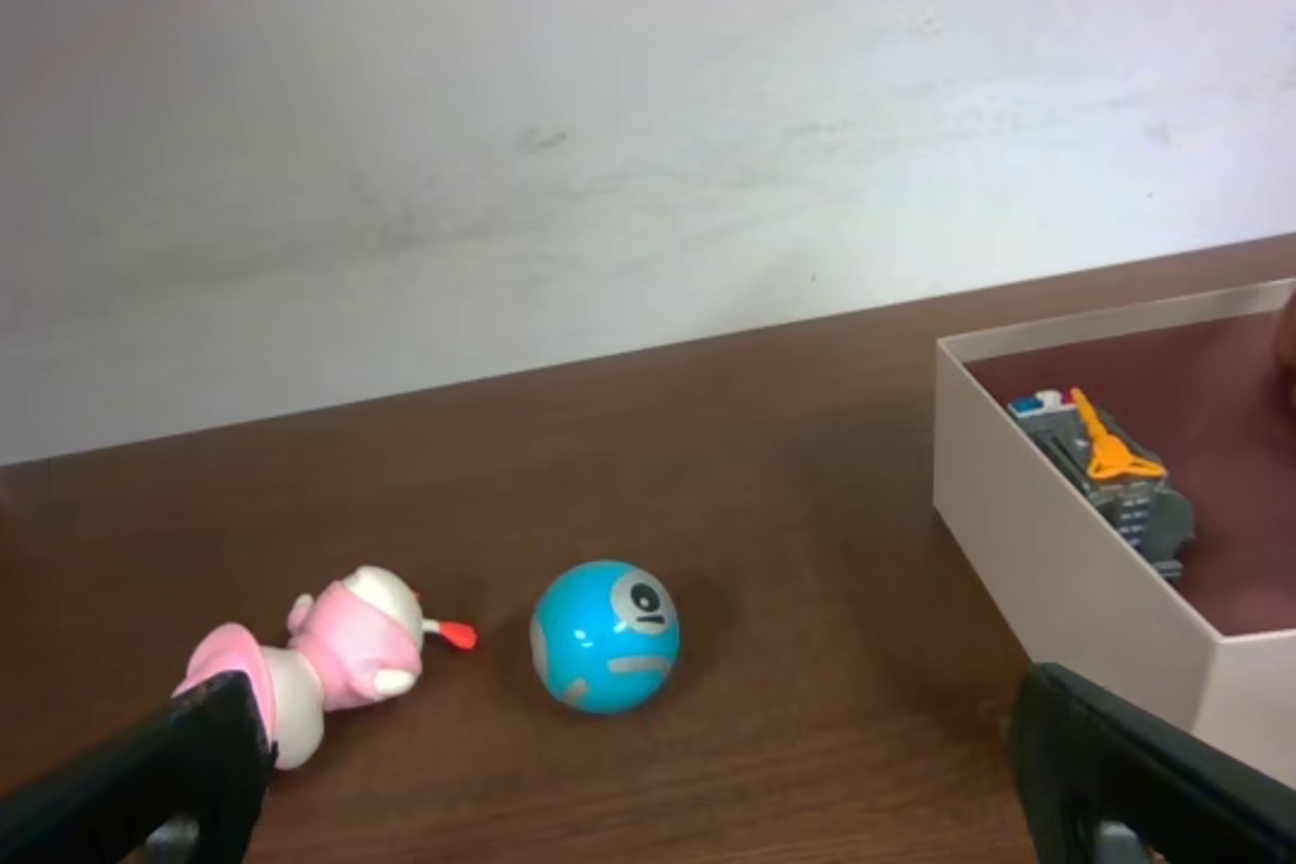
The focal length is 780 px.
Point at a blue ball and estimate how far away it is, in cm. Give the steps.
Location: (603, 622)
Edges: (604, 562), (604, 711)
Size in pixels = 711 - 562 = 149 px
True size ~ 5.5 cm
Depth = focal length * true size / size in pixels = 780 * 5.5 / 149 = 28.8 cm
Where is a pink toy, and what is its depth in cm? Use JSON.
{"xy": [346, 663], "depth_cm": 32.0}
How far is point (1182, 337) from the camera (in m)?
0.341
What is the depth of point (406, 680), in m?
0.329
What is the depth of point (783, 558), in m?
0.382
